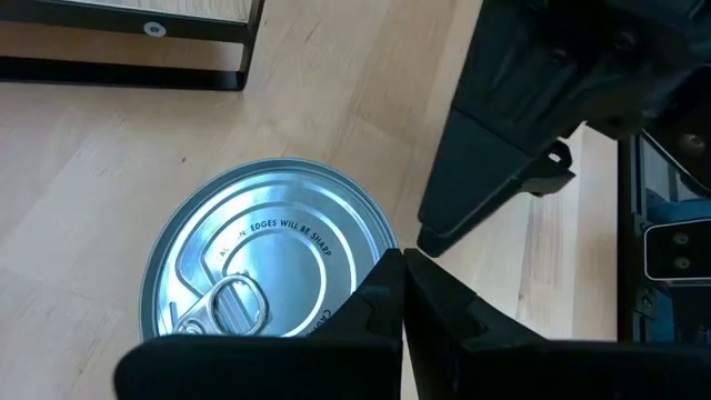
The distance between the lens and the surface at [46, 155] is 13.7 cm.
Along the camera's viewing axis, the surface at [510, 320] is 6.5 cm out.
From the surface at [56, 92] to the surface at [407, 201] it is 16.6 cm.
The difference in camera distance, the surface at [56, 92] minus the surface at [593, 101], is 4.6 cm.
The estimated depth of the surface at [352, 66] from the camera is 21.3 cm.
